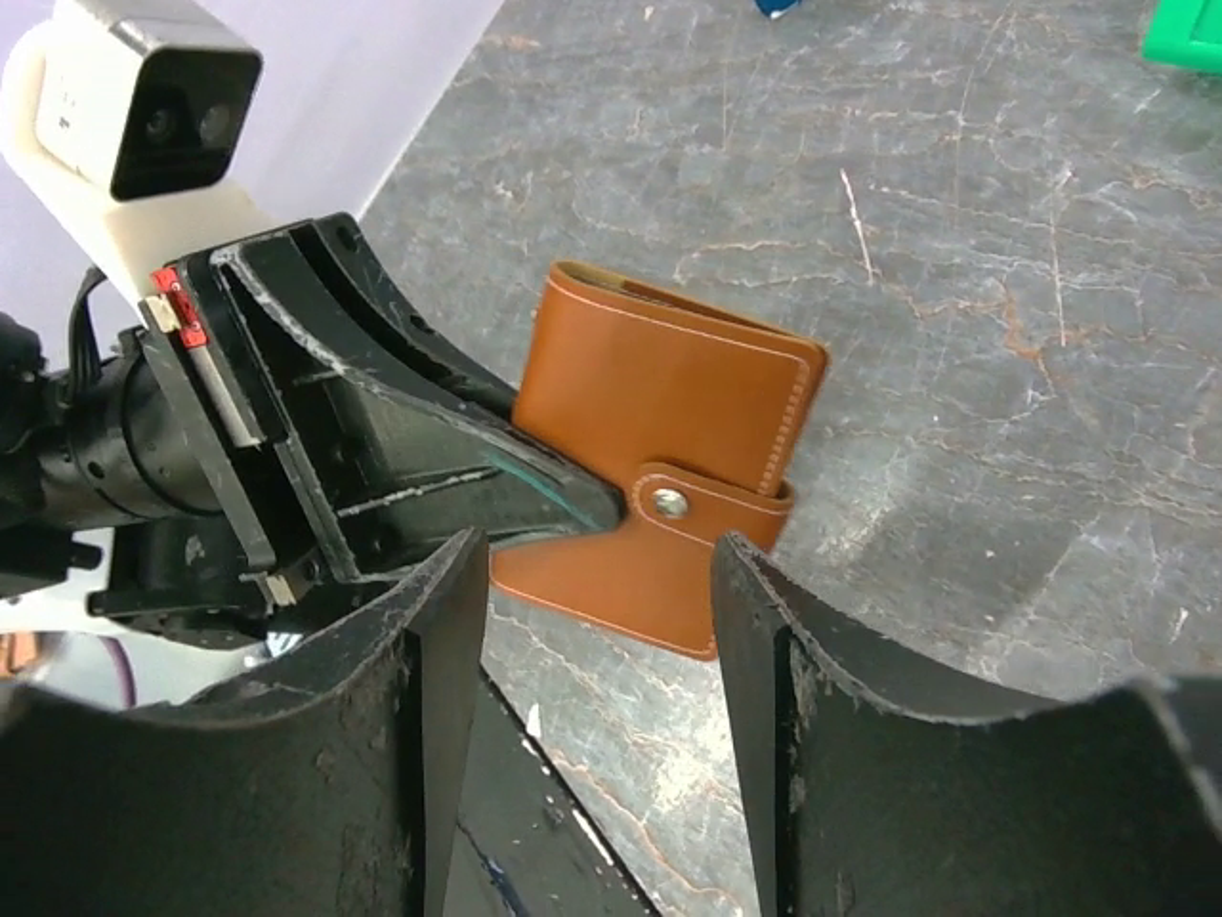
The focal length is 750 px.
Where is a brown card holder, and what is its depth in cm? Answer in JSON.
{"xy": [676, 396], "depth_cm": 18.9}
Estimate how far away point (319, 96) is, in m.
0.597
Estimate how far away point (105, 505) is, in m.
0.235
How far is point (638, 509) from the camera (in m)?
0.207
